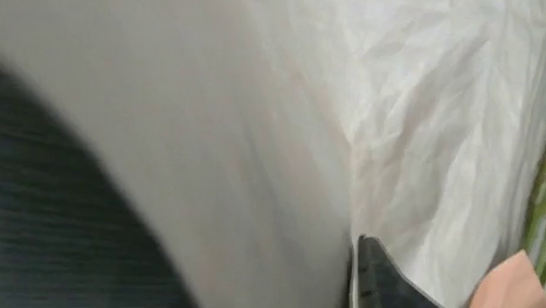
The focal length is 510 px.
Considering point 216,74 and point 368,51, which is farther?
point 368,51

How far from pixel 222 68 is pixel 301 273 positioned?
59mm

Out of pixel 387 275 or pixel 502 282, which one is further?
pixel 502 282

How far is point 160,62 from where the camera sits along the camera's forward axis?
0.126 m

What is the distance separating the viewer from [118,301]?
0.433 ft

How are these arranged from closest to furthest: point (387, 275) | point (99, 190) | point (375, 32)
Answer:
point (387, 275), point (99, 190), point (375, 32)

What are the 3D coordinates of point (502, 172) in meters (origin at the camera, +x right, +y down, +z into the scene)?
(0.118, 0.009, 0.245)

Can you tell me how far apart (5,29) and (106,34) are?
1.9 cm

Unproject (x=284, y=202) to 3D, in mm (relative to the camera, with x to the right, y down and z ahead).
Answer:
(4, 15, 158)

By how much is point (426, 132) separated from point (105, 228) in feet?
0.411

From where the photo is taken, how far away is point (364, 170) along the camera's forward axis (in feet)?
0.587

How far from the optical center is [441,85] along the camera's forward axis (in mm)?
197

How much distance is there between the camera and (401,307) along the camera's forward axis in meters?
0.084

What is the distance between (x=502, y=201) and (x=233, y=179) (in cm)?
17.1

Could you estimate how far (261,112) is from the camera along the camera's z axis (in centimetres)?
14.6

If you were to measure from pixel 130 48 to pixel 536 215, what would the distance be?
0.828ft

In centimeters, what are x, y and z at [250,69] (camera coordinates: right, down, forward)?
(-0.5, -2.3, 14.2)

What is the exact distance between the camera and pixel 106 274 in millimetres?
128

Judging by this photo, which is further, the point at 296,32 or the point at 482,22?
the point at 482,22

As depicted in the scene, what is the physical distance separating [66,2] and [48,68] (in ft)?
0.045

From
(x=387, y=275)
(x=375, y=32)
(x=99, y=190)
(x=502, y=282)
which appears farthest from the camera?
(x=502, y=282)

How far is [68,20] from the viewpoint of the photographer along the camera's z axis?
11.2 cm

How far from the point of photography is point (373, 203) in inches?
7.30
